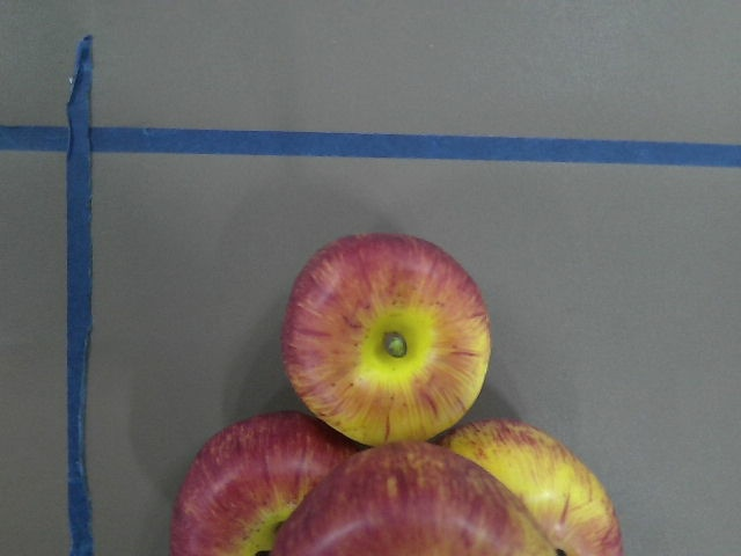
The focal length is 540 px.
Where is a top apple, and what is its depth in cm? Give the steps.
Location: (387, 338)
Edges: (283, 348), (489, 327)
Size in the image = sqrt((489 - 283)**2 + (348 - 327)**2) = 207 px
True size ~ 6.2 cm
Depth = focal length * true size / size in the image = 540 * 6.2 / 207 = 16.2 cm
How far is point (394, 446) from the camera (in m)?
0.14
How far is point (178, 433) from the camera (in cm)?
21.0
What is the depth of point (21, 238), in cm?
20.6
